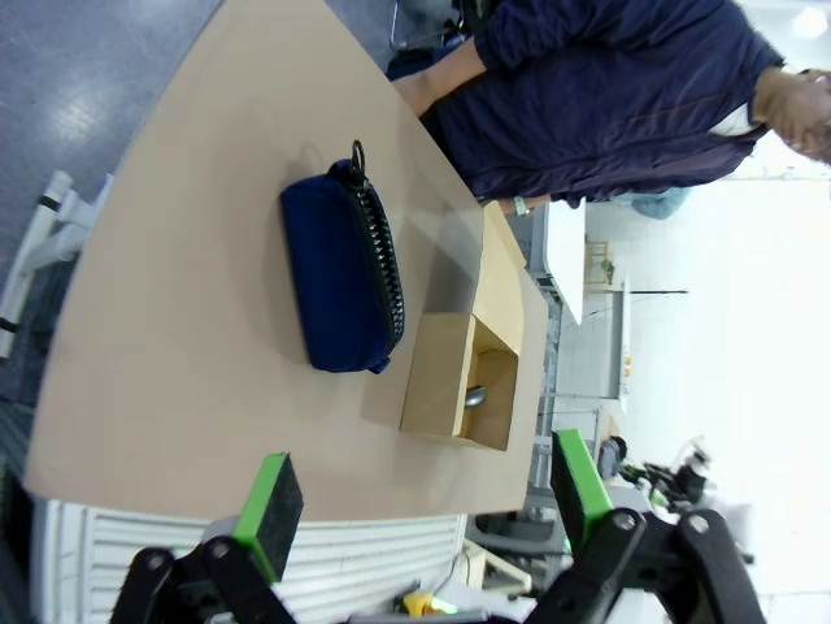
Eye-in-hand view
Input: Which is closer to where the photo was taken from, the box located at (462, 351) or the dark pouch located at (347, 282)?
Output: the dark pouch
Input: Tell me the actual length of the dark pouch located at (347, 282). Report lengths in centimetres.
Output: 20.2 centimeters
